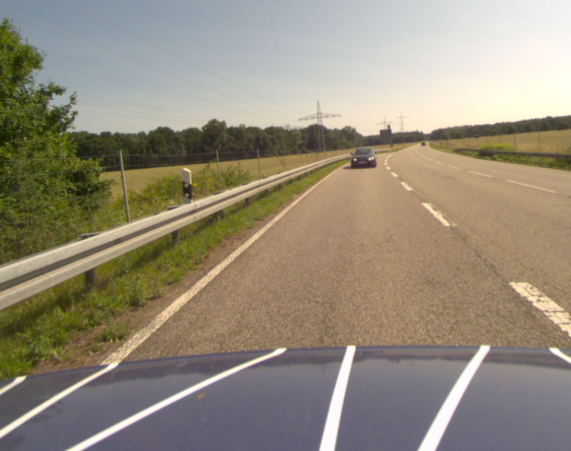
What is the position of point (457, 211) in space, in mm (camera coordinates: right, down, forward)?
(4255, -286, 9178)

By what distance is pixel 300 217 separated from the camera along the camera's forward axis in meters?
9.61

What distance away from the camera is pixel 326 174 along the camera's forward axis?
2190 cm

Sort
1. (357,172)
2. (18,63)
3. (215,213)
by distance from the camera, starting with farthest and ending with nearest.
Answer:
(357,172), (18,63), (215,213)

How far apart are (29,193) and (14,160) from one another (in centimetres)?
119

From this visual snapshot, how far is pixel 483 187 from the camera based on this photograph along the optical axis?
13360mm

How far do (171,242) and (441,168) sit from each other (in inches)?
859

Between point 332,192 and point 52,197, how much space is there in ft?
27.3

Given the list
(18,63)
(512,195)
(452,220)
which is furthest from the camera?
(512,195)

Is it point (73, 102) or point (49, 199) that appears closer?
point (49, 199)

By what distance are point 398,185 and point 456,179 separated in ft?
12.4

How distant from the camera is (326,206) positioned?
36.1 ft

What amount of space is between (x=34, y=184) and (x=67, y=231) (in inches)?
74.1

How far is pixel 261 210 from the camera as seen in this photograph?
412 inches

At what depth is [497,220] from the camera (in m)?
7.89

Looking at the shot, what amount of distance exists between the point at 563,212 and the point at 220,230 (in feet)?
24.8

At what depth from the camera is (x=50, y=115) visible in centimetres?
948

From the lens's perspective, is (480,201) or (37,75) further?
(480,201)

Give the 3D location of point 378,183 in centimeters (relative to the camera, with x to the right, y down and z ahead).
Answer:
(408, -173, 1637)

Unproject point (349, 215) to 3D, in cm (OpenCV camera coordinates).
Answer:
(163, -24, 946)

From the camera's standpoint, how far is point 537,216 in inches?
321

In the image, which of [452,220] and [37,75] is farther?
[37,75]

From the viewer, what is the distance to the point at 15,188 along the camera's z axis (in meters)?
7.56
